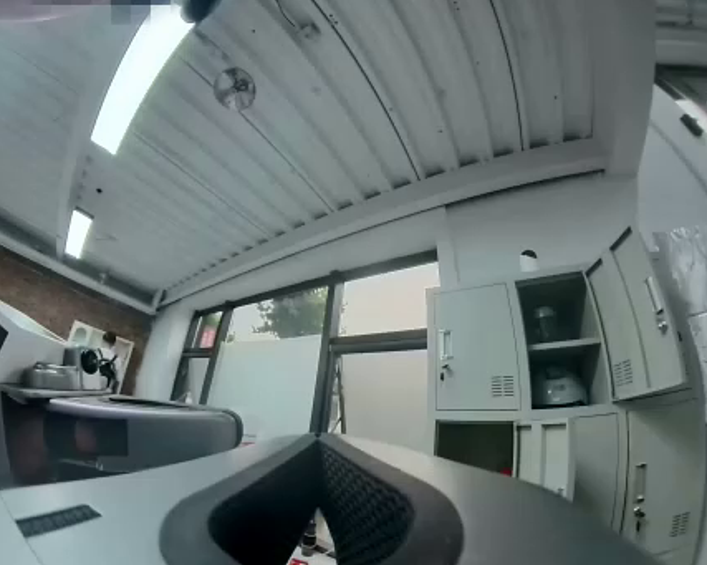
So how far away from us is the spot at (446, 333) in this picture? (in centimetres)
approximately 85.0 centimetres
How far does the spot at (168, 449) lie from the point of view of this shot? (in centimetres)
approximately 9.1 centimetres
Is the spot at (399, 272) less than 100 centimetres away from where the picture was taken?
no
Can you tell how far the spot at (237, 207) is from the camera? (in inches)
approximately 80.1 inches
